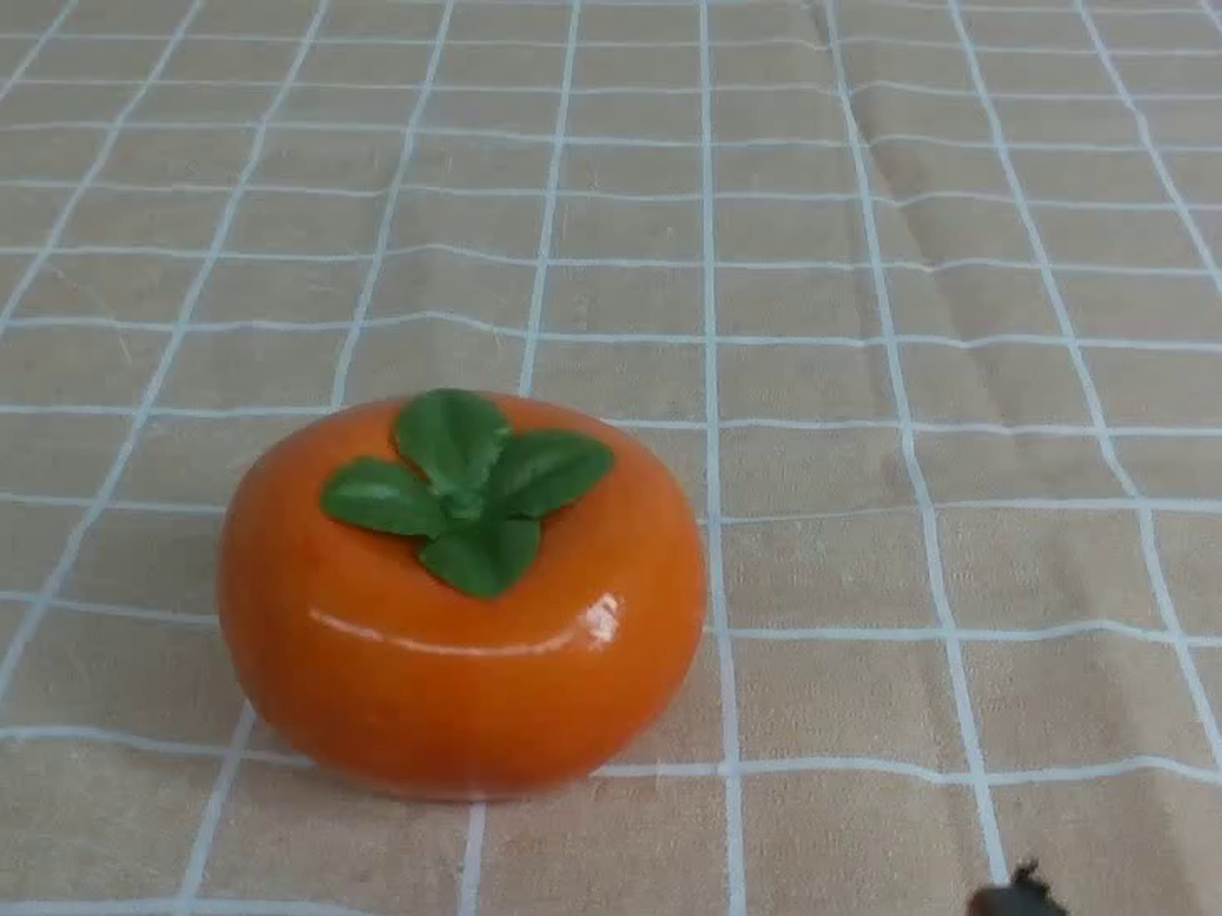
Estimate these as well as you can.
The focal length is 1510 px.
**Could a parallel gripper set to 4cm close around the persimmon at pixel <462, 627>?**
Nope

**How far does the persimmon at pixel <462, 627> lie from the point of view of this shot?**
10.0in

